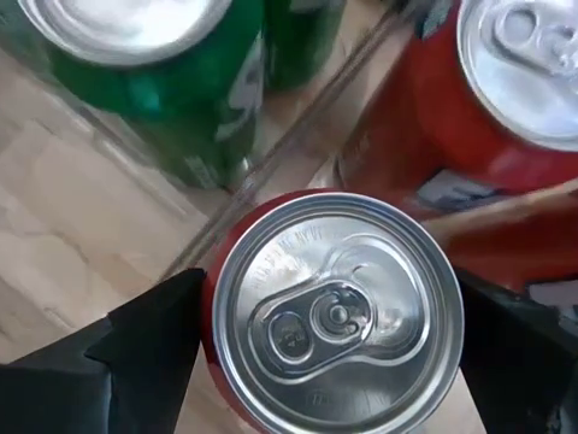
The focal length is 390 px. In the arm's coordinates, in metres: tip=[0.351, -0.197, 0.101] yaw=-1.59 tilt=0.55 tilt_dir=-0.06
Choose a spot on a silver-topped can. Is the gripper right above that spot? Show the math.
Silver-topped can: pixel (335, 318)
Going straight down, the gripper lands at: (319, 286)
Offset right in the image ~ 0.001 m
Offset up in the image ~ -0.007 m
Image right, in the arm's axes = (cos(yaw), sin(yaw)) = (cos(-1.59), sin(-1.59)) = (-0.019, -1.000)
Image up, in the arm's axes = (-sin(yaw), cos(yaw)) = (1.000, -0.019)
Move = offset right * image right + offset up * image up = 0.001 * (-0.019, -1.000) + (-0.007) * (1.000, -0.019) = (-0.007, -0.001) m
New position = tip + move = (0.351, -0.197) + (-0.007, -0.001) = (0.344, -0.198) m
Length of the move = sqrt((-0.007)**2 + (-0.001)**2) = 0.007 m
Lined up (within 0.02 m)? 0.007 < 0.02, so yes
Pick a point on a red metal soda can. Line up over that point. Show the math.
Red metal soda can: pixel (522, 86)
Going straight down, the gripper lands at: (319, 286)
Offset right in the image ~ 0.047 m
Offset up in the image ~ 0.047 m
Image right, in the arm's axes = (cos(yaw), sin(yaw)) = (cos(-1.59), sin(-1.59)) = (-0.019, -1.000)
Image up, in the arm's axes = (-sin(yaw), cos(yaw)) = (1.000, -0.019)
Move = offset right * image right + offset up * image up = 0.047 * (-0.019, -1.000) + 0.047 * (1.000, -0.019) = (0.046, -0.048) m
New position = tip + move = (0.351, -0.197) + (0.046, -0.048) = (0.397, -0.245) m
Length of the move = sqrt(0.046**2 + (-0.048)**2) = 0.066 m
Lined up already (within 0.02 m)? 0.066 >= 0.02, so no
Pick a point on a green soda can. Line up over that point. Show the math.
Green soda can: pixel (158, 60)
Going straight down, the gripper lands at: (319, 286)
Offset right in the image ~ -0.040 m
Offset up in the image ~ 0.052 m
Image right, in the arm's axes = (cos(yaw), sin(yaw)) = (cos(-1.59), sin(-1.59)) = (-0.019, -1.000)
Image up, in the arm's axes = (-sin(yaw), cos(yaw)) = (1.000, -0.019)
Move = offset right * image right + offset up * image up = -0.040 * (-0.019, -1.000) + 0.052 * (1.000, -0.019) = (0.053, 0.039) m
New position = tip + move = (0.351, -0.197) + (0.053, 0.039) = (0.404, -0.158) m
Length of the move = sqrt(0.053**2 + 0.039**2) = 0.066 m
Lined up already (within 0.02 m)? 0.066 >= 0.02, so no
